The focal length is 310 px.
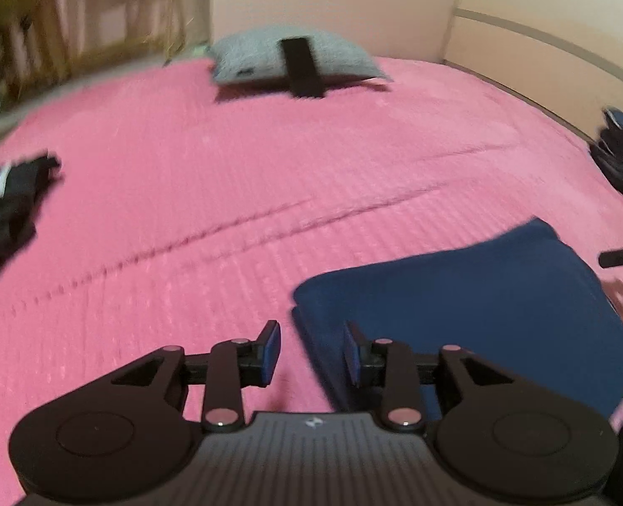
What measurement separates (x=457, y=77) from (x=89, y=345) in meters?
1.42

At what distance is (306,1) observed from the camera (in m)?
1.01

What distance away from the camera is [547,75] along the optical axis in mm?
875

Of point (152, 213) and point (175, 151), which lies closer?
point (152, 213)

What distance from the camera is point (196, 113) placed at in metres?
0.57

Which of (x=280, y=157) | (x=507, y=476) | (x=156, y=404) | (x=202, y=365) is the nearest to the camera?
(x=507, y=476)

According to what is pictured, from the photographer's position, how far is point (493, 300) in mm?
240

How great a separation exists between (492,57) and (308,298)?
1.58 meters

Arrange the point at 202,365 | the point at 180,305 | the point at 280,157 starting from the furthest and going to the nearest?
the point at 280,157, the point at 180,305, the point at 202,365

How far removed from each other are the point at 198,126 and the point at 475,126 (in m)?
0.61

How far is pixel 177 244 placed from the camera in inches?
12.22

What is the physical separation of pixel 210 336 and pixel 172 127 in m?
0.46

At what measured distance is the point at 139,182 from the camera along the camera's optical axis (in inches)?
15.47

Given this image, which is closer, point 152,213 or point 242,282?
point 242,282

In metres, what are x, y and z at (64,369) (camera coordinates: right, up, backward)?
(-0.219, -0.102, -0.197)

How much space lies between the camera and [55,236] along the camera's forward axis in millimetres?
310

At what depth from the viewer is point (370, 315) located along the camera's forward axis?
221mm

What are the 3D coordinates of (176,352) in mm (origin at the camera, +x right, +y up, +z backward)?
(-44, -32, -91)

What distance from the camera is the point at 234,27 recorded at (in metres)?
1.02

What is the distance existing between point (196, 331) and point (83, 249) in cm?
19.7

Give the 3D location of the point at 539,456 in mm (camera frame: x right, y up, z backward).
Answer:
(46, -41, -40)

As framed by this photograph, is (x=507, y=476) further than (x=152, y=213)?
No

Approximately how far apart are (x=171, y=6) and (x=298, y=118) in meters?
1.37
